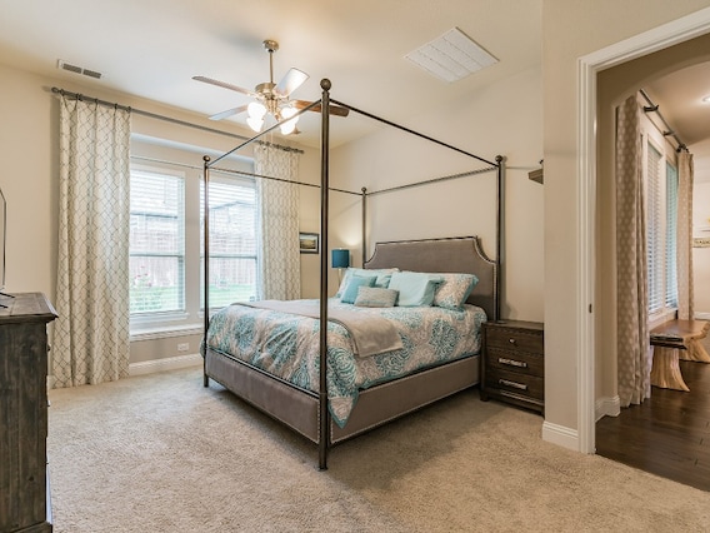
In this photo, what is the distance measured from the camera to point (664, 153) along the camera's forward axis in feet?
14.8

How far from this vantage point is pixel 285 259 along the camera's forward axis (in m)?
5.21

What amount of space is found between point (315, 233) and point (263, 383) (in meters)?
3.24

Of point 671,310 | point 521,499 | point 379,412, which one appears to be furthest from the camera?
point 671,310

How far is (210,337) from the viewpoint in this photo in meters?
3.63

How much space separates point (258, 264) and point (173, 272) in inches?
39.5

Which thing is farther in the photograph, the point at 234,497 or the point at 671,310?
the point at 671,310

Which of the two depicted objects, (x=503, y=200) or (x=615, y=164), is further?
(x=503, y=200)

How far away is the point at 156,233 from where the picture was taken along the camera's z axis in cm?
457

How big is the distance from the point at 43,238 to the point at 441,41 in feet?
13.3

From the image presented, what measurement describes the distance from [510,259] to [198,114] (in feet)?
13.0

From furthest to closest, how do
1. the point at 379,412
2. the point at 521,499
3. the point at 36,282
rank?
the point at 36,282, the point at 379,412, the point at 521,499

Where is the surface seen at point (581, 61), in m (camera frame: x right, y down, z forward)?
(1.37, -1.23, 2.24)

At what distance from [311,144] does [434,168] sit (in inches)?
81.1

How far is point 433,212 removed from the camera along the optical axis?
4389 mm

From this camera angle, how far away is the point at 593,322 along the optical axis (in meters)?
2.29

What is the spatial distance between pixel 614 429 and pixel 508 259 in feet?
5.44

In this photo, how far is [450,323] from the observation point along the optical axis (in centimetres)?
316

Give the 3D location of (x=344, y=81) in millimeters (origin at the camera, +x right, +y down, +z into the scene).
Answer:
(-101, -1827, 3777)

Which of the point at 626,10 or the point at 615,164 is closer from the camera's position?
the point at 626,10

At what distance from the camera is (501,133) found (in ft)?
12.3

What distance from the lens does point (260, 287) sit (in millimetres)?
5058

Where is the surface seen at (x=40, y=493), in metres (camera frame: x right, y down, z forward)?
(-1.15, 0.83, 1.44)
